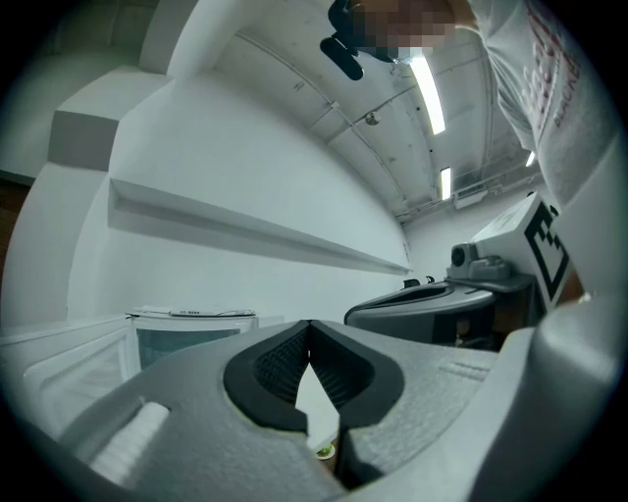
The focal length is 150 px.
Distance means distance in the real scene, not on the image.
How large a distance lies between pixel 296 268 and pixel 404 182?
3.144m

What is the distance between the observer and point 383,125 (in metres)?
1.657

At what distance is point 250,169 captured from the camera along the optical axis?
0.775 metres

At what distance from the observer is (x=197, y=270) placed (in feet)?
1.929

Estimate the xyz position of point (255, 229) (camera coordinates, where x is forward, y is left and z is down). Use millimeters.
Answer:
(851, 344, -125)

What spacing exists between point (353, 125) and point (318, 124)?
0.436 meters

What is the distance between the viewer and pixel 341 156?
204.9cm

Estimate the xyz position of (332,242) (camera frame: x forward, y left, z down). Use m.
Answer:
(1.185, -0.154, -0.064)

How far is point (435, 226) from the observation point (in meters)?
3.398

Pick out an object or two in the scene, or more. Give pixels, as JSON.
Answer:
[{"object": "microwave", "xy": [185, 339]}]

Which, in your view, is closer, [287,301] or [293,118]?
[287,301]

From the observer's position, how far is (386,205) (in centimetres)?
328.0

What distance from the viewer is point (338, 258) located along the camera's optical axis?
1443 mm

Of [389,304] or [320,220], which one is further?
[320,220]

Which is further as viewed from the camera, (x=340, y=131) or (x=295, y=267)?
(x=340, y=131)

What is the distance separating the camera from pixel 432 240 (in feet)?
11.173

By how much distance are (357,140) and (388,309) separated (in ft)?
7.959

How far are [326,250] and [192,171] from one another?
1.120m
